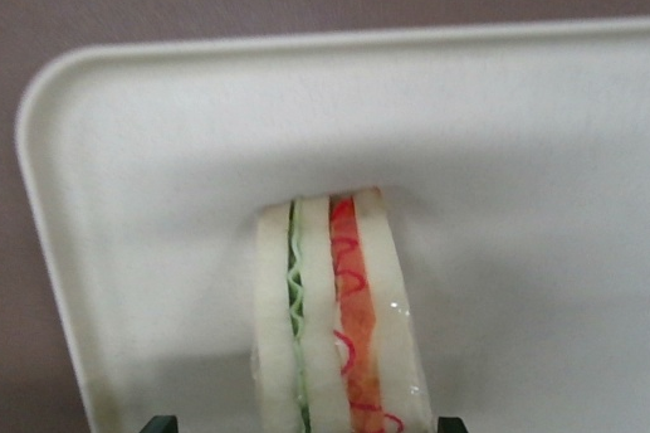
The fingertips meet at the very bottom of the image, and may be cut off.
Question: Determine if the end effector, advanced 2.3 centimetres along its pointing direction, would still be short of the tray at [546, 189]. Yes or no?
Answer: Yes

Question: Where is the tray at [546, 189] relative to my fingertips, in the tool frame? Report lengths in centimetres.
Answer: 9.2 centimetres to the right, 7.9 centimetres up and 4.4 centimetres forward

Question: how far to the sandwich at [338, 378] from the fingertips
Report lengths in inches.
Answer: 1.1 inches

